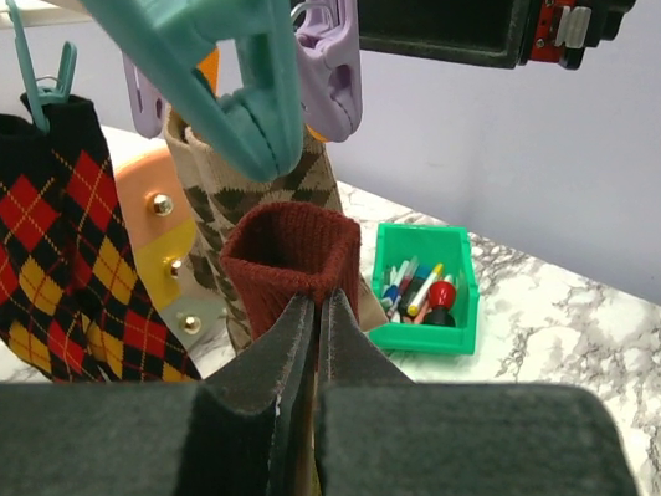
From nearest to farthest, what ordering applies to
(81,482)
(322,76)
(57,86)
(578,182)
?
(81,482), (322,76), (57,86), (578,182)

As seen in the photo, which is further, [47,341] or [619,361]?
[619,361]

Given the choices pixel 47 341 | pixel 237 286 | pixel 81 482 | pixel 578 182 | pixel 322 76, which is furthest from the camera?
pixel 578 182

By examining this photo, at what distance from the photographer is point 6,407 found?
0.033 meters

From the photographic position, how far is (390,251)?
0.675 metres

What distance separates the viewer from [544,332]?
608 millimetres

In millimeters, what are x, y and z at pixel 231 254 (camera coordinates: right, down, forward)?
(-31, 2, 156)

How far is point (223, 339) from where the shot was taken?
605 millimetres

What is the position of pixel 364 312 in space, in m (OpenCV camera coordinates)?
(0.024, 0.044, 0.336)

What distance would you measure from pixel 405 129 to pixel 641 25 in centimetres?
37.3

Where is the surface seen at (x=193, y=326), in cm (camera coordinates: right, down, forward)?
(-15.1, 8.6, 54.2)

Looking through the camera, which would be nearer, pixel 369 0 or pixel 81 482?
pixel 81 482

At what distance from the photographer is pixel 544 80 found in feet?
2.152

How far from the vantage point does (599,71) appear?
60.8 centimetres

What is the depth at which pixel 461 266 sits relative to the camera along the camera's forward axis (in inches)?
24.33

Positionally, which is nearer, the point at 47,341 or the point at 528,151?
the point at 47,341

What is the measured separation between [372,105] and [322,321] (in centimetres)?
79.5

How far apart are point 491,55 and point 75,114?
268 millimetres

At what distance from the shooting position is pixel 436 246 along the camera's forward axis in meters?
0.671

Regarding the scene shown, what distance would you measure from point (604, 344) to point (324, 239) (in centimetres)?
55.1

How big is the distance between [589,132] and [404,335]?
0.385 meters

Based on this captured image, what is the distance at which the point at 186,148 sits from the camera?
21.9 cm

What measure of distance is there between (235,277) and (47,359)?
31.5cm
